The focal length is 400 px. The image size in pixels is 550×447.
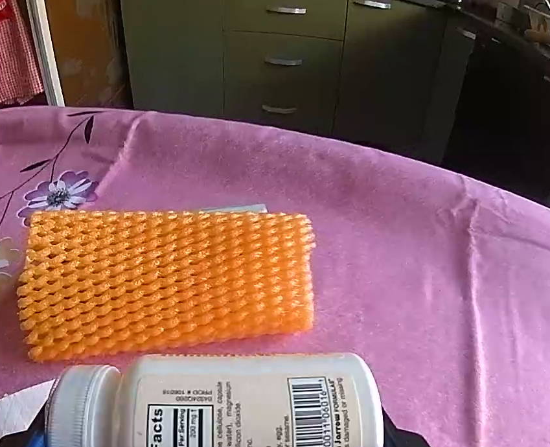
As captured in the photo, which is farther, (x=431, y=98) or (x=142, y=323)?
(x=431, y=98)

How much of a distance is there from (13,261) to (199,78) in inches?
58.50

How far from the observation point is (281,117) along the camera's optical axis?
1.655m

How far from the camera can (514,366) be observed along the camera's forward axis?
0.186 meters

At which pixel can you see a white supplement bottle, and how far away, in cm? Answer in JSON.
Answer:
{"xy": [229, 436], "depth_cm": 7.9}

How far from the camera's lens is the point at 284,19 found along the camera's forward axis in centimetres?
139.3

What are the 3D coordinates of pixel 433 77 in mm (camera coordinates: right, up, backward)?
(663, 615, -1486)

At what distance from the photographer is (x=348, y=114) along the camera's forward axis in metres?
1.633

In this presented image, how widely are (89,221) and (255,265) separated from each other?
3.15 inches

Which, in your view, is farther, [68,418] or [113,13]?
[113,13]

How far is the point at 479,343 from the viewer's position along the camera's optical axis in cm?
19.6

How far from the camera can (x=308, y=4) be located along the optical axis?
4.438ft

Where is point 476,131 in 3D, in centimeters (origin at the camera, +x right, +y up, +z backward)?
(65.8, 31.6, -116.2)

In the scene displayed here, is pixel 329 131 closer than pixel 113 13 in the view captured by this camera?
No

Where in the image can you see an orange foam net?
(168, 284)

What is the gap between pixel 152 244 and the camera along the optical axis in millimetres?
175

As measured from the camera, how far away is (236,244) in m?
0.181

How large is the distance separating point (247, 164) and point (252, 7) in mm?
1339

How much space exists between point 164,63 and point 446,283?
155.0cm
